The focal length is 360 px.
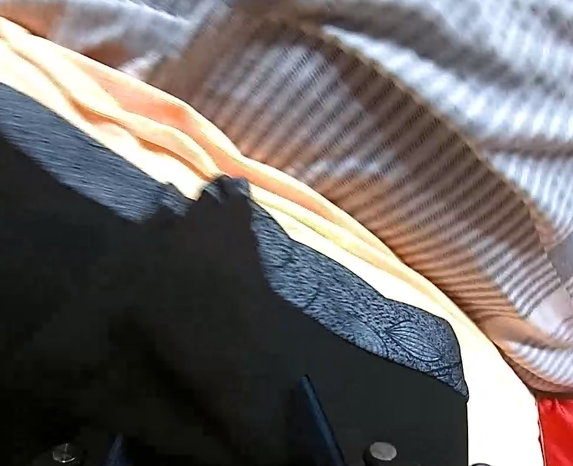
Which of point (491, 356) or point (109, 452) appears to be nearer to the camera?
point (109, 452)

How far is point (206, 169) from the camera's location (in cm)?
25.3

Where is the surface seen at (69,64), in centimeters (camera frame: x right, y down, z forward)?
(-14.2, -12.4, 20.1)

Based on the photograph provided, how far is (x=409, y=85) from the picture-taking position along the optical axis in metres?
0.207

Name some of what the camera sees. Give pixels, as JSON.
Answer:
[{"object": "pants", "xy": [55, 313]}]

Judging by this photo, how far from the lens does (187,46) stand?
212 millimetres

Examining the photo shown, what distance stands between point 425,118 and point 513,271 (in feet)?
0.527

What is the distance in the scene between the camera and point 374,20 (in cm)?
19.5

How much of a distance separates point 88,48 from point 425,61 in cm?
22.3

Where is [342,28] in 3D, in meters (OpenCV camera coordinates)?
(0.039, -0.128, 0.202)

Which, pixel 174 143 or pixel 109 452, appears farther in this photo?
pixel 174 143

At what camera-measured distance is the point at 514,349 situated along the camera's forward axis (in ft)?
1.110

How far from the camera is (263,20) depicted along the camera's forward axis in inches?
8.07

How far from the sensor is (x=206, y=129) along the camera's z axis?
0.246 meters

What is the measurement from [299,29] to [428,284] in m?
0.232

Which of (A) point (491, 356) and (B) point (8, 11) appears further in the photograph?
(A) point (491, 356)

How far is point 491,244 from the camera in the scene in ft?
0.879

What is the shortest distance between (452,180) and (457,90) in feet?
0.222
